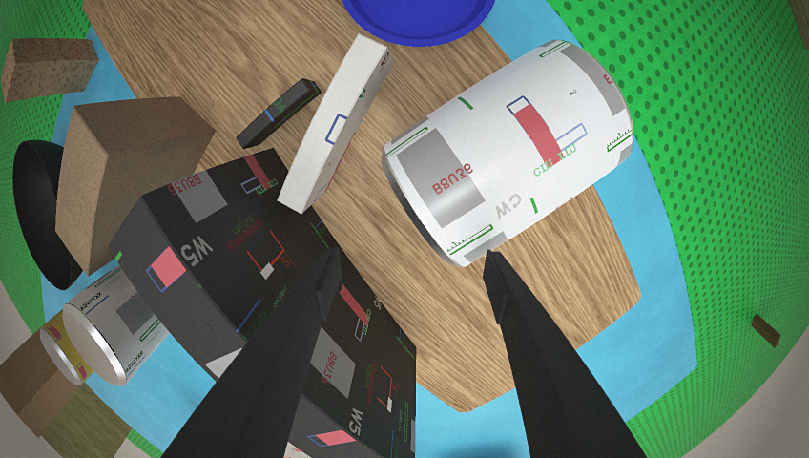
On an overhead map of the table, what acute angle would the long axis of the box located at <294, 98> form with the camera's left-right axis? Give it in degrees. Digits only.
34
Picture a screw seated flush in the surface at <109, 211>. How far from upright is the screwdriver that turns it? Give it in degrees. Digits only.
90
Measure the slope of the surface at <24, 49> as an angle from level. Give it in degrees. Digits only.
90
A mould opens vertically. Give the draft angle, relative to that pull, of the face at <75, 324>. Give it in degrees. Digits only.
89
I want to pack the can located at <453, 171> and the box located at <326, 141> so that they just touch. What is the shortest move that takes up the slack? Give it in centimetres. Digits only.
2.0
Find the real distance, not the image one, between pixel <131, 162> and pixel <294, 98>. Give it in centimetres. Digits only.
9.7
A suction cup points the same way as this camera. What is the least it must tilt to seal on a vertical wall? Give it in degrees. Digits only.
69
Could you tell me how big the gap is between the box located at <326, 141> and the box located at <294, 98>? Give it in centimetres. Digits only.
1.6
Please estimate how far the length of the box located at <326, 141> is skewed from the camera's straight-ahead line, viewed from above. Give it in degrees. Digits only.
25
